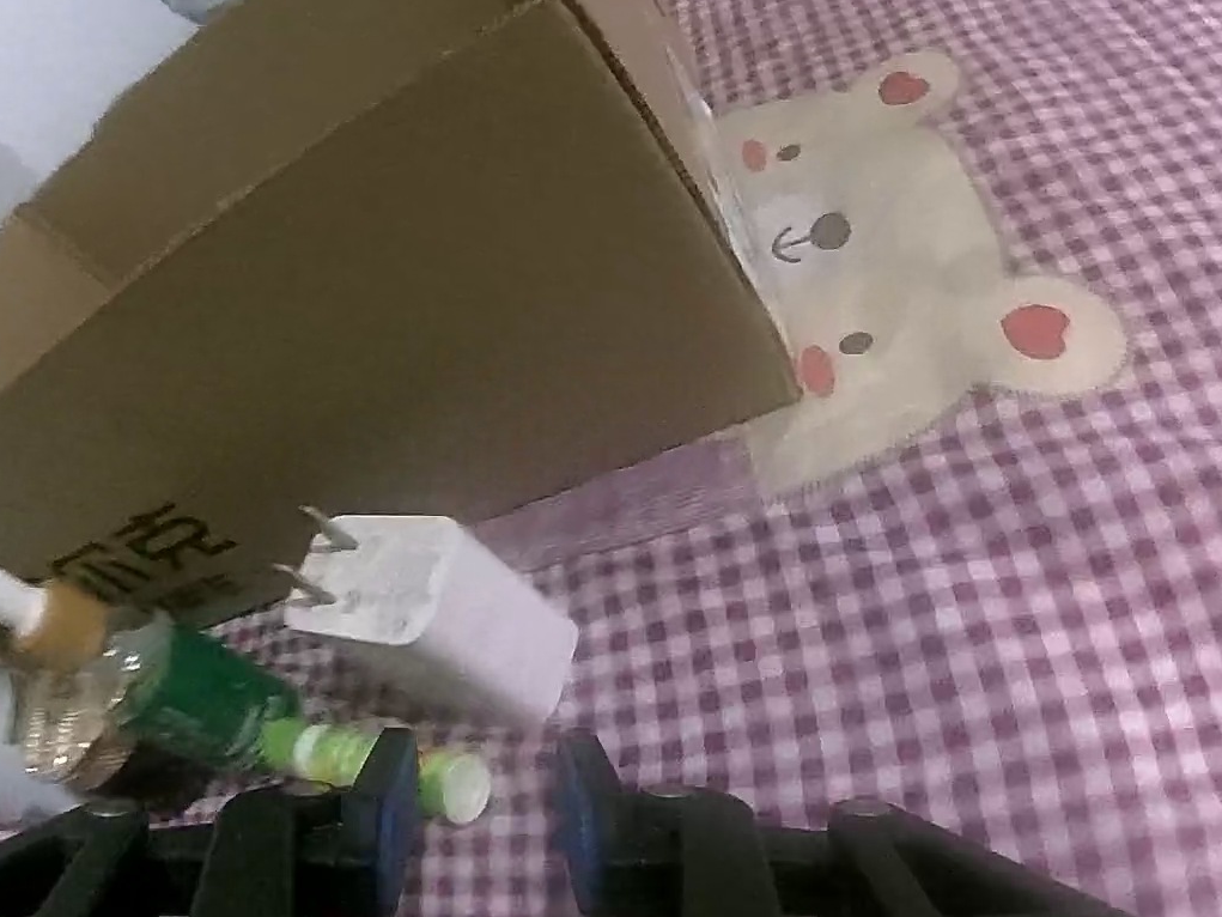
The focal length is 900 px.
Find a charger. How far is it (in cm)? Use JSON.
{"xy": [411, 597], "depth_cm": 17.1}
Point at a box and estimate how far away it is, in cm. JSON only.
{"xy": [397, 247], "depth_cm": 16.2}
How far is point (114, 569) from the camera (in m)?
0.259
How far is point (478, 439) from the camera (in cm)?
21.0
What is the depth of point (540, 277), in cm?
16.8
